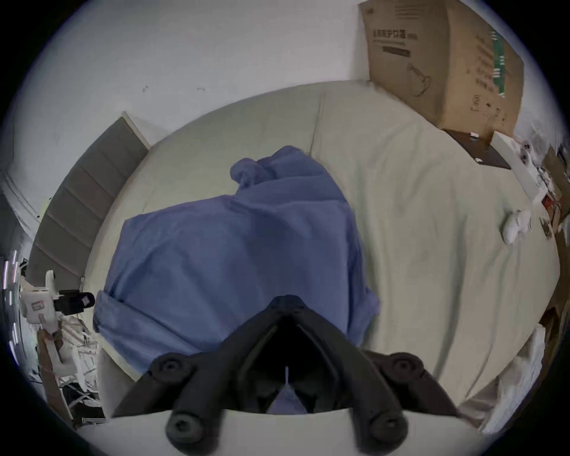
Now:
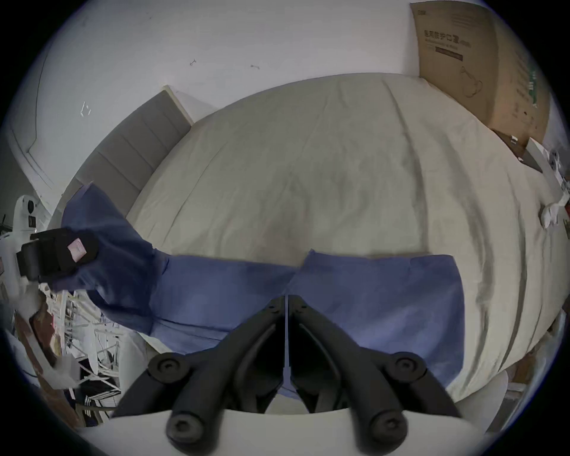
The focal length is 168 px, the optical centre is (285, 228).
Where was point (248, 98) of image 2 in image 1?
[196, 121]
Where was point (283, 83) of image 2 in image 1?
[229, 103]
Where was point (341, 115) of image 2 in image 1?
[256, 145]
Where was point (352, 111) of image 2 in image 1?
[269, 137]
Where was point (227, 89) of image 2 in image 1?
[178, 112]
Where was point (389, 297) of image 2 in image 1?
hidden
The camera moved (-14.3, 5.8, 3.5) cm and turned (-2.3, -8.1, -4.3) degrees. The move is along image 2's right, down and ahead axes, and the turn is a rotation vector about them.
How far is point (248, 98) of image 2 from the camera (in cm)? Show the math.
Match in image 1: (196, 121)
Lens distortion: too large to triangulate
Estimated depth ≈ 75.8 cm
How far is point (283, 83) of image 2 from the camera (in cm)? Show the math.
Match in image 1: (229, 103)
Lens distortion: too large to triangulate
Estimated depth ≈ 71.8 cm
